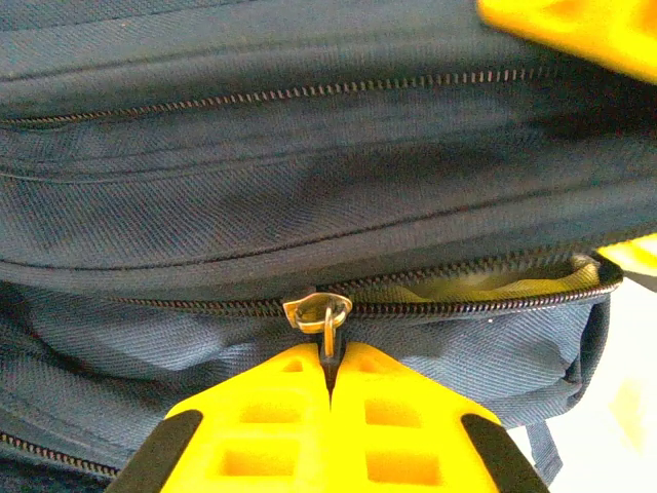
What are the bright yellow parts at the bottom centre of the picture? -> Gripper fingers
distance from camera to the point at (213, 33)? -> 0.078 metres
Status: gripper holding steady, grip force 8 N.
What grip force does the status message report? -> The reported grip force is 8 N.
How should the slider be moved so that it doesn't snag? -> Pull gently along the track
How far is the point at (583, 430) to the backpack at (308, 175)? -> 0.307 metres
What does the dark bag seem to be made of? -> Woven fabric
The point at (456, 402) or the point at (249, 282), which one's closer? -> the point at (456, 402)
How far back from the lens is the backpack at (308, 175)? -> 0.088 metres
